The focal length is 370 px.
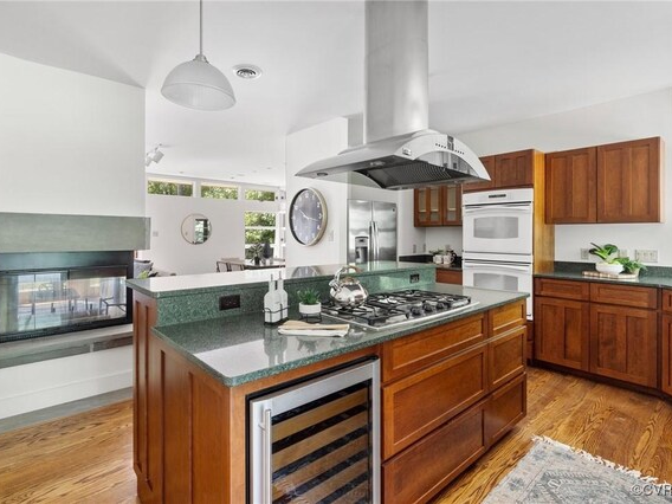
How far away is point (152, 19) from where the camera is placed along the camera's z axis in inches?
93.0

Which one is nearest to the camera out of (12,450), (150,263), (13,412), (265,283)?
(265,283)

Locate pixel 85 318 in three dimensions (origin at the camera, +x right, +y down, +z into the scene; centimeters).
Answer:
(-227, 60, 333)

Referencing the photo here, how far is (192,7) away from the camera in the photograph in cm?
226

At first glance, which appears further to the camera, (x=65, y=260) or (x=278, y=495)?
(x=65, y=260)

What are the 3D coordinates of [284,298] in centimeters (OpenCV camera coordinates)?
(-25, 22, 177)

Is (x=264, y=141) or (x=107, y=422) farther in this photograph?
(x=264, y=141)

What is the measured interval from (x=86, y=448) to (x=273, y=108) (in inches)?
132

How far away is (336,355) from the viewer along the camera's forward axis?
138 cm

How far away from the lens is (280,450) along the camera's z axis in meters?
1.26

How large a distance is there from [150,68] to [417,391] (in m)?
3.14

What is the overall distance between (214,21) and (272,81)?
934 millimetres

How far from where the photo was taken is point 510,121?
4.46 meters

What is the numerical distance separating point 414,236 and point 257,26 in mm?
3625

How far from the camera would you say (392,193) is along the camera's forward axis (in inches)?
206

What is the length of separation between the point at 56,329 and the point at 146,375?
206 centimetres

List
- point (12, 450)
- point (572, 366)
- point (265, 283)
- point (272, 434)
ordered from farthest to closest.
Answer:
point (572, 366), point (12, 450), point (265, 283), point (272, 434)

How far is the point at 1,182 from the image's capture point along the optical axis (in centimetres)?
286

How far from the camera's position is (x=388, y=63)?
2.08 meters

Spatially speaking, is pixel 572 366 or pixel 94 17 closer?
pixel 94 17

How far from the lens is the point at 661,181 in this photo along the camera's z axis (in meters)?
3.39

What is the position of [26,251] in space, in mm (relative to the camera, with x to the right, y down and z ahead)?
(-2448, -5, 2901)

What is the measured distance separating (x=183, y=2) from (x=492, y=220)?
3400 millimetres
